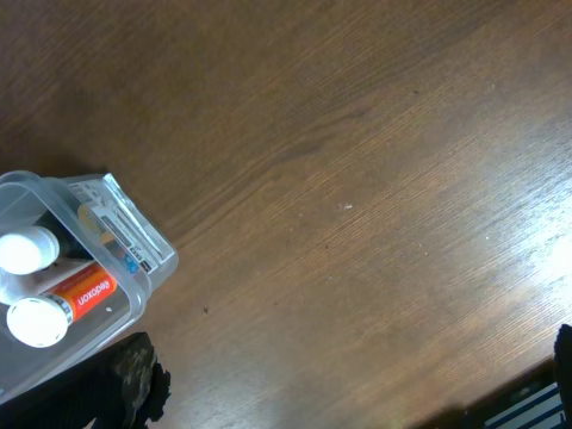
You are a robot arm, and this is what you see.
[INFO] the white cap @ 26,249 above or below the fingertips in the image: above
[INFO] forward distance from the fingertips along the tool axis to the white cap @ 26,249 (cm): 14.6
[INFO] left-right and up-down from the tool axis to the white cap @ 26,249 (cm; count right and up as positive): -20.7, -5.6
